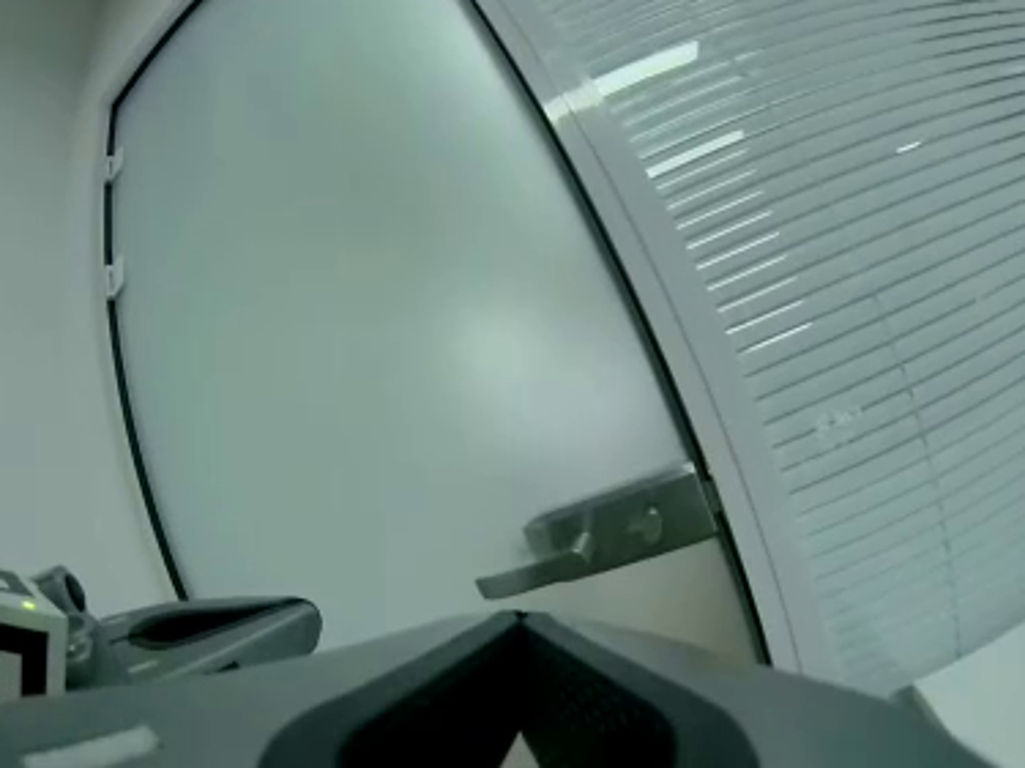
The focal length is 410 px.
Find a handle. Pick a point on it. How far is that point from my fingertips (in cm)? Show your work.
Where the fingertips would meet: pixel (494, 609), depth: about 10.7 cm
Handle: pixel (613, 531), depth: about 35.8 cm
Ahead = object depth - fingertip depth = 35.8 - 10.7 = 25.1 cm
Right of the fingertips: about 9.1 cm
Down from the fingertips: about 5.1 cm
Total distance = sqrt(ahead^2 + right^2 + down^2) = sqrt(25.1^2 + 9.1^2 + 5.1^2) = 27.2 cm
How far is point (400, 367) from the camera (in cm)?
42.7
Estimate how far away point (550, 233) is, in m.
0.373
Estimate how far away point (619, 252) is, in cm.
33.4
